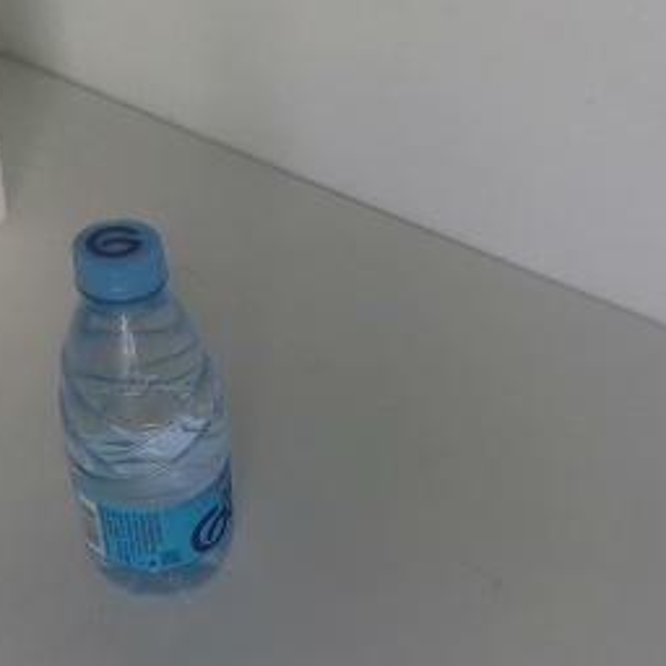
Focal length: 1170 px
The span of the bottle from edge to edge is 6.1 centimeters.
